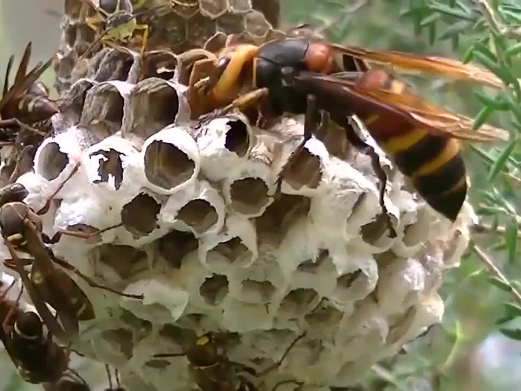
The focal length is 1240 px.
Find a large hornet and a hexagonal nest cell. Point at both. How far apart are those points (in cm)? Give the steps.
Large hornet: at (347, 98), depth: about 14.0 cm
Hexagonal nest cell: at (167, 165), depth: about 14.1 cm
Gap in the image plane: about 2.2 cm
Depth gap = 14.1 - 14.0 = 0.1 cm
Distance = sqrt(gap in the image plane^2 + depth gap^2) = sqrt(2.2^2 + 0.1^2) = 2.2 cm
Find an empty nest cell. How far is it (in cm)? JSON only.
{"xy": [151, 107], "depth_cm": 14.6}
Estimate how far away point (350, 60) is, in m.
0.15
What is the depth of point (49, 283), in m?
0.14
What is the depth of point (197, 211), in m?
0.14
